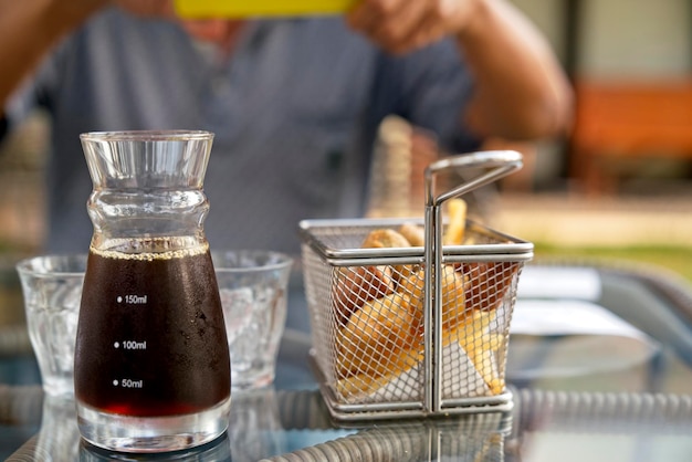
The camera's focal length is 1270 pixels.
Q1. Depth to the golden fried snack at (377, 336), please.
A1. 0.621 metres

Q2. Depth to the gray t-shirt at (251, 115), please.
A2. 1.328 metres

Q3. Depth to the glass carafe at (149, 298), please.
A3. 0.575 metres

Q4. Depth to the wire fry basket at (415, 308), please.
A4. 0.624 metres

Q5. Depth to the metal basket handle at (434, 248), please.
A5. 0.615 metres

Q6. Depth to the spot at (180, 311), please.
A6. 0.580 metres

